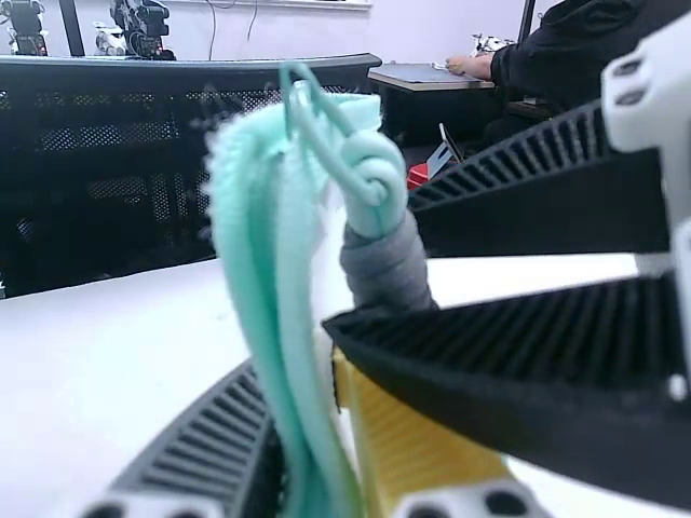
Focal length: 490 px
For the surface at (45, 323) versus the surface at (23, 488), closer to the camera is the surface at (23, 488).
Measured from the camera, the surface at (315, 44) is 2.075 m away.
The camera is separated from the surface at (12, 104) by 0.420 m.
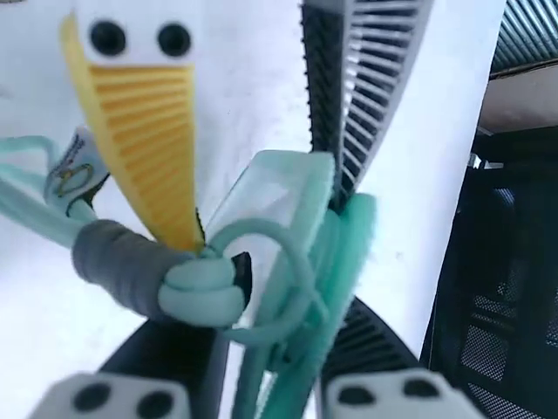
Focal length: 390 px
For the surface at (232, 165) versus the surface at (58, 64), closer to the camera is the surface at (58, 64).
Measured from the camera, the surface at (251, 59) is 0.315 m away.
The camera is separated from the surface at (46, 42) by 0.219 m.
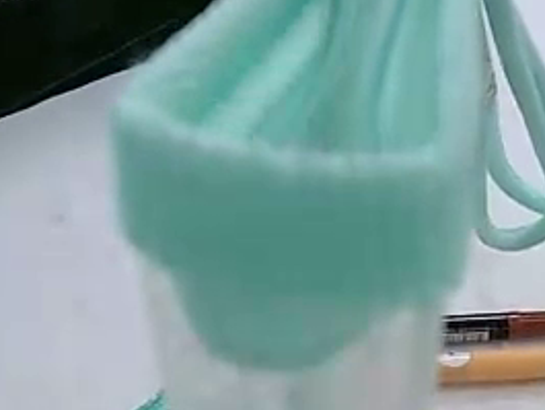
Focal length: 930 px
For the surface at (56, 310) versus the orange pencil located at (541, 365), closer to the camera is the orange pencil located at (541, 365).
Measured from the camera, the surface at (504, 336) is 0.336 m away.
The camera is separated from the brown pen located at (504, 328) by 0.336 m.
